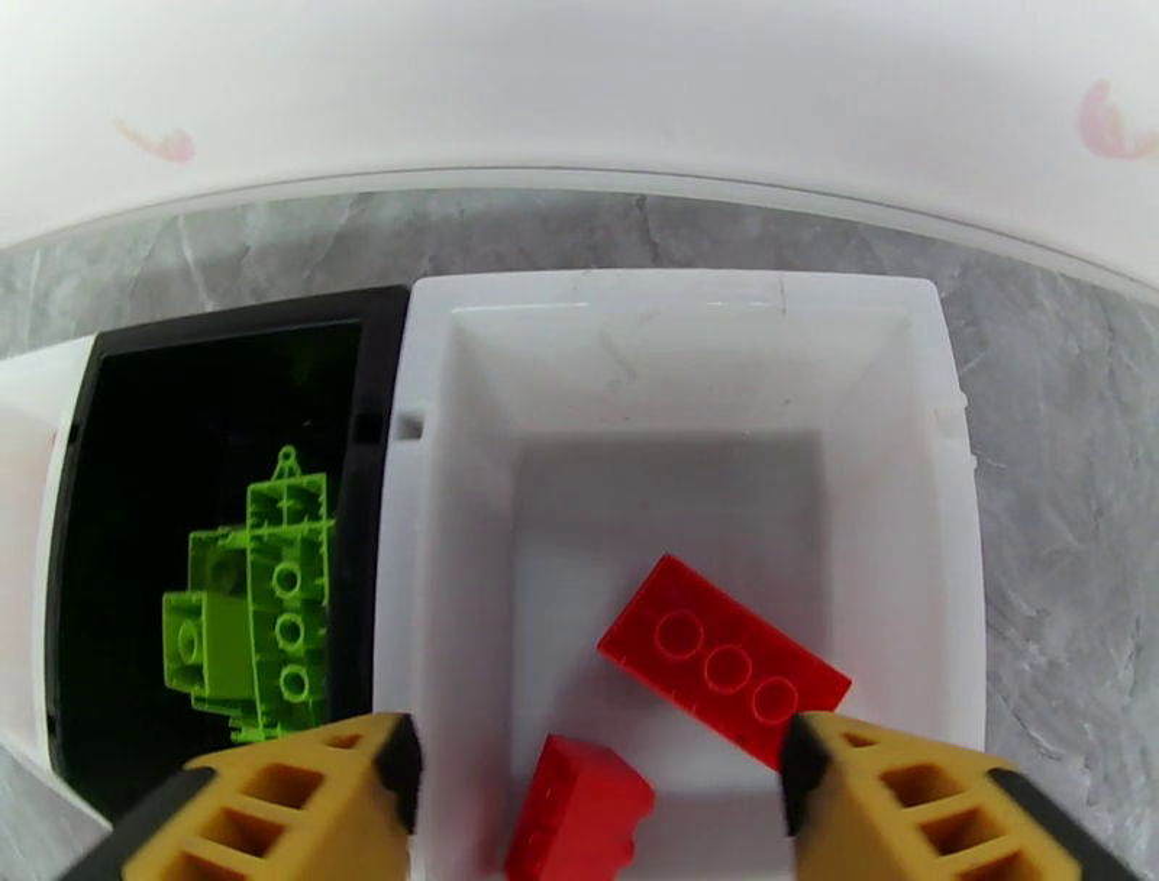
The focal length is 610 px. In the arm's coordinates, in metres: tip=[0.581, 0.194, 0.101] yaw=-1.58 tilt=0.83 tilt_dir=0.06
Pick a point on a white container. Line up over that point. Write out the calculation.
White container: pixel (762, 426)
Where the gripper would land: (623, 708)
Gap right in the picture ≈ 0.045 m
Gap up in the picture ≈ 0.083 m
Picture right, in the arm's axes = (cos(yaw), sin(yaw)) = (cos(-1.58), sin(-1.58)) = (-0.009, -1.000)
Picture up, in the arm's axes = (-sin(yaw), cos(yaw)) = (1.000, -0.009)
Move = gap right * picture right + gap up * picture up = 0.045 * (-0.009, -1.000) + 0.083 * (1.000, -0.009) = (0.083, -0.046) m
Goal = tip + move = (0.581, 0.194) + (0.083, -0.046) = (0.664, 0.148) m
Length of the move = sqrt(0.083^2 + (-0.046)^2) = 0.095 m
Lined up before moving (within 0.02 m)? 0.095 >= 0.02, so no
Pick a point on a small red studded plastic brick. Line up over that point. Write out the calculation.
Small red studded plastic brick: pixel (681, 638)
Where the gripper would land: (623, 708)
Gap right in the picture ≈ 0.017 m
Gap up in the picture ≈ 0.020 m
Picture right, in the arm's axes = (cos(yaw), sin(yaw)) = (cos(-1.58), sin(-1.58)) = (-0.009, -1.000)
Picture up, in the arm's axes = (-sin(yaw), cos(yaw)) = (1.000, -0.009)
Move = gap right * picture right + gap up * picture up = 0.017 * (-0.009, -1.000) + 0.020 * (1.000, -0.009) = (0.020, -0.017) m
Goal = tip + move = (0.581, 0.194) + (0.020, -0.017) = (0.601, 0.177) m
Length of the move = sqrt(0.020^2 + (-0.017)^2) = 0.026 m
Lined up before moving (within 0.02 m)? 0.026 >= 0.02, so no
